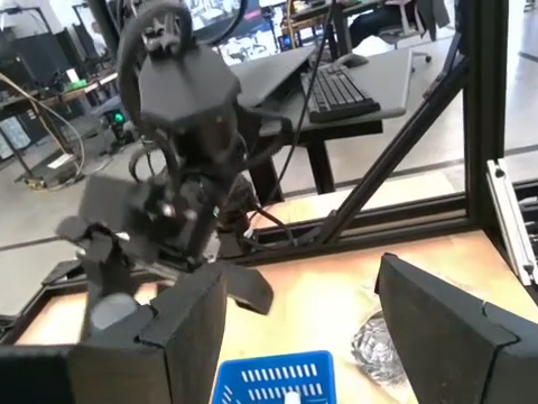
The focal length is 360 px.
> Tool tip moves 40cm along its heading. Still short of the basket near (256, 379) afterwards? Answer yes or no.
no
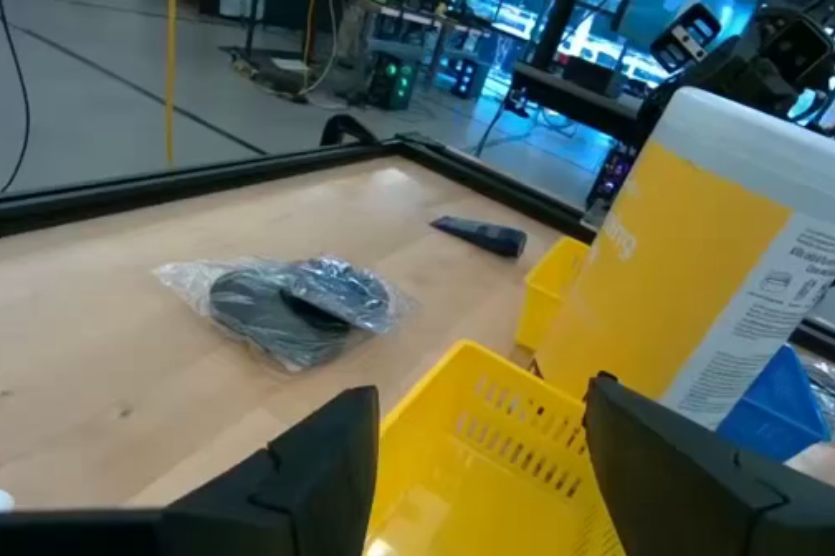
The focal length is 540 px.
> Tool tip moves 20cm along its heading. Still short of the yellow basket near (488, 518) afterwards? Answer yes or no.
no
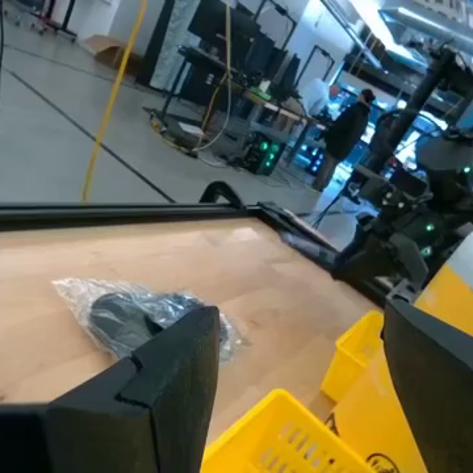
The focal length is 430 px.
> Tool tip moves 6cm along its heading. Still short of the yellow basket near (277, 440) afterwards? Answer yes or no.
yes
